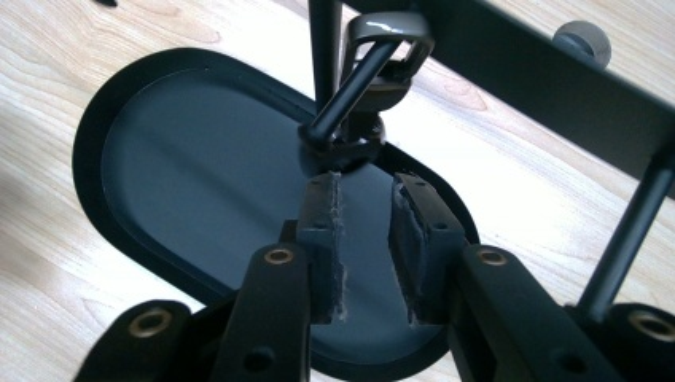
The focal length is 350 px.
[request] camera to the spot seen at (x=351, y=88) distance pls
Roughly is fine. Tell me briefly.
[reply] About 8cm.
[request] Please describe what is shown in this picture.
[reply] A black two-fingered gripper with worn pads is positioned over a black stand with an oval base and thin bars, with a dark, glossy looped object near its fingertips, on a light wooden surface.
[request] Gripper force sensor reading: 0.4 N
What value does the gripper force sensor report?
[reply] The gripper force sensor reports 0.4 N.
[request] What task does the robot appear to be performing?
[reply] The gripper appears to be reaching toward a dark object on a black rack in order to grasp or manipulate it.
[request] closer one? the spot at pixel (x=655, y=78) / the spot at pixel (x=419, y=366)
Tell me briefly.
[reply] The spot at pixel (x=419, y=366), it seems.
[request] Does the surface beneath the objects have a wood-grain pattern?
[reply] Yes, it does.
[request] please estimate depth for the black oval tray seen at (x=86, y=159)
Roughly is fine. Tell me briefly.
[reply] 25cm, roughly.
